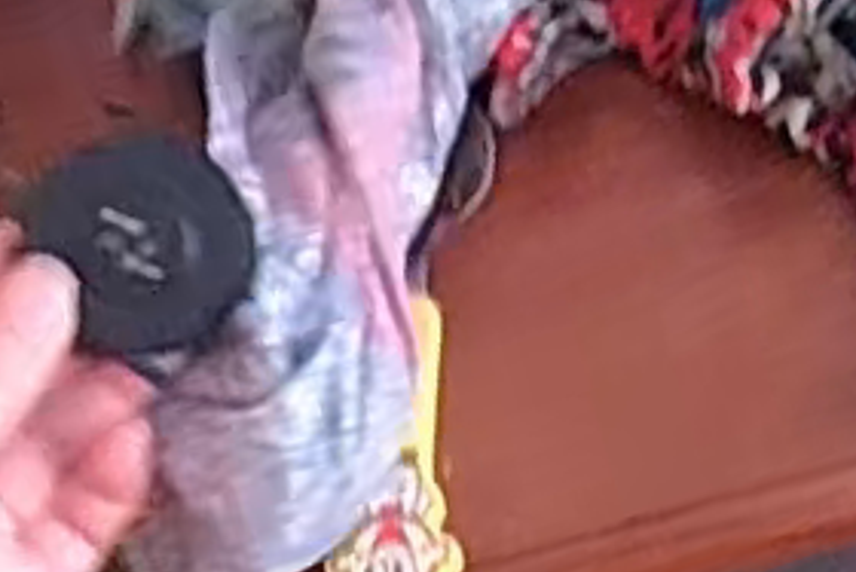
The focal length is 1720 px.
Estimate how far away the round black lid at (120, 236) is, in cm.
34.5
